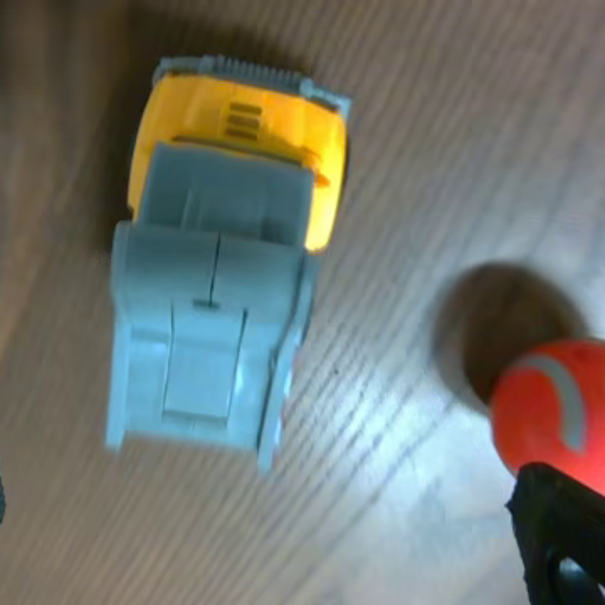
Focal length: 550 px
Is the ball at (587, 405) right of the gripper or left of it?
right

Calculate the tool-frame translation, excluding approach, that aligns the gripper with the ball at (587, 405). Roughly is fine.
right by 98 millimeters, down by 23 millimeters

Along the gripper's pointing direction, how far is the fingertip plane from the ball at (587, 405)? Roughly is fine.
around 60 millimeters

